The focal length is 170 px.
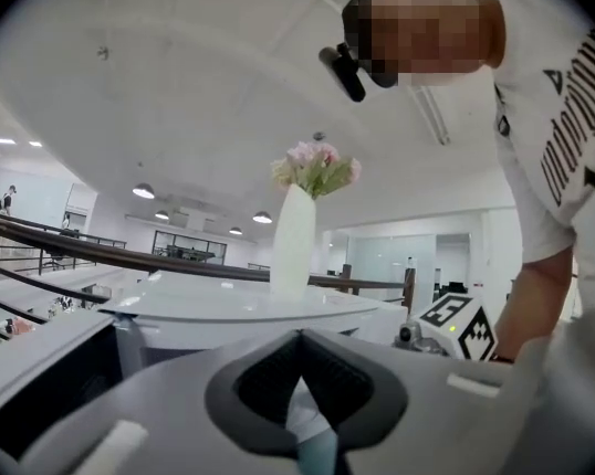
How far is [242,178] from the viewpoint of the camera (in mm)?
4831

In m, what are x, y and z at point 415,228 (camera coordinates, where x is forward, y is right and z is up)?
(3.922, 3.122, 0.297)

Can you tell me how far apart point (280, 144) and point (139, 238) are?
20.171ft

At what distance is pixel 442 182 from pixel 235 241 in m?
6.274

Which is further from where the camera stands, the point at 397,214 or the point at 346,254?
the point at 346,254

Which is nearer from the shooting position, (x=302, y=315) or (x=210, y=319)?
(x=210, y=319)

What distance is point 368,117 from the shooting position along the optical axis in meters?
2.352

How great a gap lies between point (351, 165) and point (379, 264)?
5168mm

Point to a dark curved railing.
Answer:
[38, 244]

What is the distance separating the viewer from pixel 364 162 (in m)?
3.457

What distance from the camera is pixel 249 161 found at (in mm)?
4042

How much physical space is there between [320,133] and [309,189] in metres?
2.301

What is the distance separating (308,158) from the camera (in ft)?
0.907

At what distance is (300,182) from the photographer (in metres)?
0.295

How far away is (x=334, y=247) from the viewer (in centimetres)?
578.1

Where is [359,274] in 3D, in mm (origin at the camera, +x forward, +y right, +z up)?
(5218, 2069, -1204)

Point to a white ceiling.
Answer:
(160, 69)

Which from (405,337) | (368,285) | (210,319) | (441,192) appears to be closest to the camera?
(210,319)

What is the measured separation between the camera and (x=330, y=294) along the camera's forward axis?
0.353m
